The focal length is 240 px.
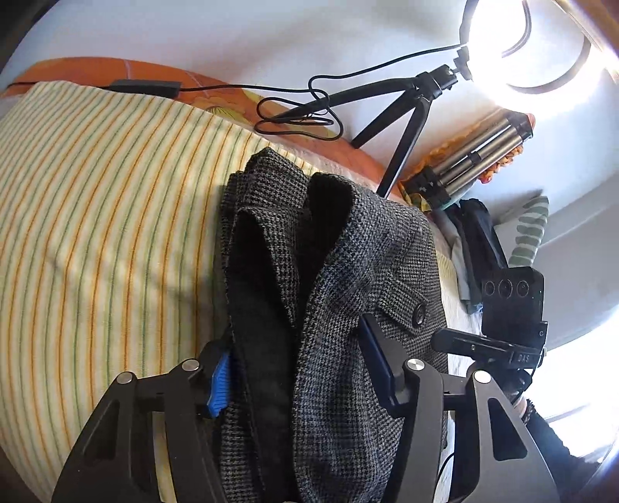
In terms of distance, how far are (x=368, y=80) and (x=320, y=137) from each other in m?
0.10

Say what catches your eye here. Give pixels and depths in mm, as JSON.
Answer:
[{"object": "black tripod", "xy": [414, 130], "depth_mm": 197}]

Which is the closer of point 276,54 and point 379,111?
point 276,54

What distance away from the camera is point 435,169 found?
36.0cm

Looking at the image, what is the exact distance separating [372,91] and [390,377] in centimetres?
24.8

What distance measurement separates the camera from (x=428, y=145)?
1.129 ft

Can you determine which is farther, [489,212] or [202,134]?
[489,212]

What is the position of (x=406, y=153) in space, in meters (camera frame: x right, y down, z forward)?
(0.103, -0.104, 0.210)

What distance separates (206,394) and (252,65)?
0.954 feet

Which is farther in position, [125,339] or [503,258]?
[503,258]

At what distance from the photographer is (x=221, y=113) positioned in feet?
0.58

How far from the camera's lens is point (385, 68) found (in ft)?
0.70

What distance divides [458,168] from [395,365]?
40.2cm

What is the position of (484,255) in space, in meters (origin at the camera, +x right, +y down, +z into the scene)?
(0.370, -0.001, 0.391)

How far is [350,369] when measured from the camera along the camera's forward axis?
0.342 feet

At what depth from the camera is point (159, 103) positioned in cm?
13.5

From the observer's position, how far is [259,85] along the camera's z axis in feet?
0.73

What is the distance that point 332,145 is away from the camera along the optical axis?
11.35 inches
